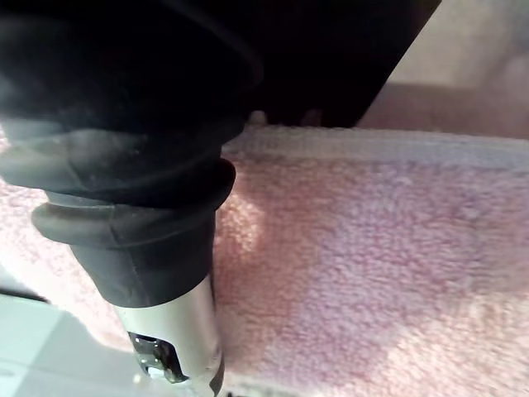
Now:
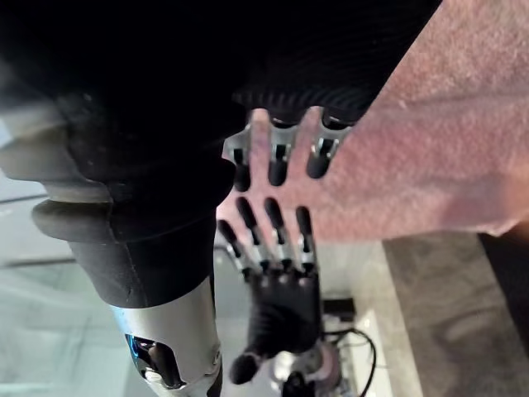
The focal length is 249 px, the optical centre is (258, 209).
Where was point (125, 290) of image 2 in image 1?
on the gripper
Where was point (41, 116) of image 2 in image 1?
on the gripper
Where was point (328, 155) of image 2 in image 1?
moved
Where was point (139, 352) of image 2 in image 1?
on the gripper
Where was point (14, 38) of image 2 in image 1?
on the gripper
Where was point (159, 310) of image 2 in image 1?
on the gripper
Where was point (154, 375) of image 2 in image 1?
on the gripper
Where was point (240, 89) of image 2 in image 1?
on the gripper
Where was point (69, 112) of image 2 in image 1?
on the gripper
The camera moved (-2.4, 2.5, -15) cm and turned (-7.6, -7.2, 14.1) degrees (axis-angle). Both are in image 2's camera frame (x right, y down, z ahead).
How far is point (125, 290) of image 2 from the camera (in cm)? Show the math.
Same point in image 1: it moves with the camera, so can't triangulate
Depth by eye ≈ 6.6 cm
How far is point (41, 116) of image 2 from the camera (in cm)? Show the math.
Same point in image 1: it moves with the camera, so can't triangulate
Depth by eye ≈ 4.0 cm
